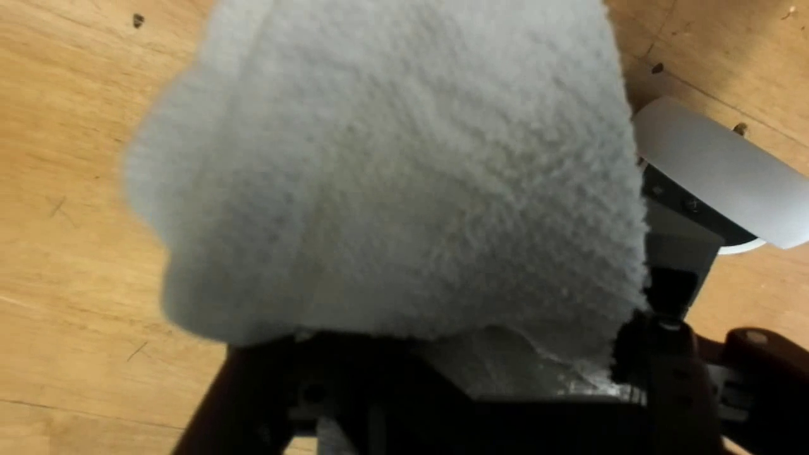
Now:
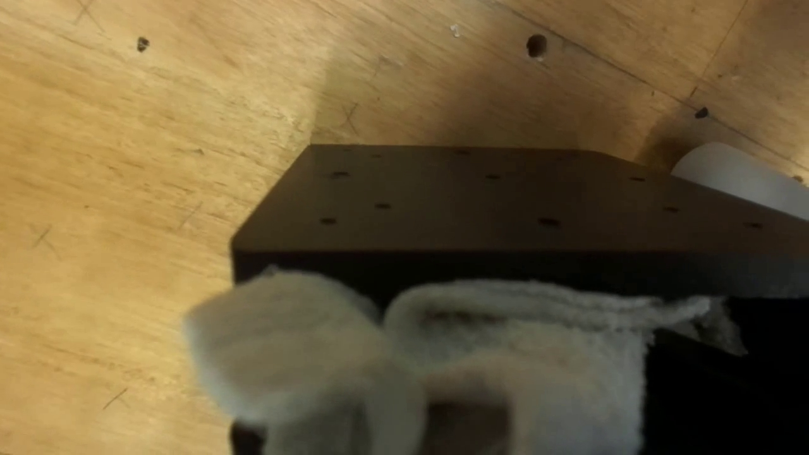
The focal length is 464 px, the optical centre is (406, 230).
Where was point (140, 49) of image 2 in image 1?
[136, 25]
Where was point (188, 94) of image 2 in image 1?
[185, 67]
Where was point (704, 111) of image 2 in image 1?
[659, 67]
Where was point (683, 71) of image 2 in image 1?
[641, 29]
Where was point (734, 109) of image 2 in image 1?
[687, 63]
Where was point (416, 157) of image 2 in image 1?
hidden
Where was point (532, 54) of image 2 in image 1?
hidden
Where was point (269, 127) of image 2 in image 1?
hidden
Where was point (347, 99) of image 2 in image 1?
hidden
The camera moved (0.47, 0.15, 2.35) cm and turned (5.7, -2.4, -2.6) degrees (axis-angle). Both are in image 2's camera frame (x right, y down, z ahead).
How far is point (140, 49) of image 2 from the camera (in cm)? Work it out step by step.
Match in image 1: (136, 25)
Lens distortion: small
With the camera's turn undone = (136, 25) rotated by (-5.7, 2.4, 2.6) degrees = (179, 71)
Parallax in x = 179 − 140 = 39 px
Pixels from centre = 179 − 406 = -227 px
Depth = (focal length × move right − pixels from centre × move ahead) ÷ parallax = (464 × 0.47 − (-227) × 2.35) ÷ 39 = (218.08 − (-533.45)) ÷ 39 = 751.53 ÷ 39 = 19.3 cm
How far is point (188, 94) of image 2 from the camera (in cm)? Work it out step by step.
Match in image 1: (185, 67)
Lens distortion: small
With the camera's turn undone = (185, 67) rotated by (-5.7, 2.4, 2.6) degrees = (221, 111)
Parallax in x = 221 − 188 = 33 px
Pixels from centre = 221 − 406 = -185 px
Depth = (focal length × move right − pixels from centre × move ahead) ÷ parallax = (464 × 0.47 − (-185) × 2.35) ÷ 33 = (218.08 − (-434.75)) ÷ 33 = 652.83 ÷ 33 = 19.8 cm
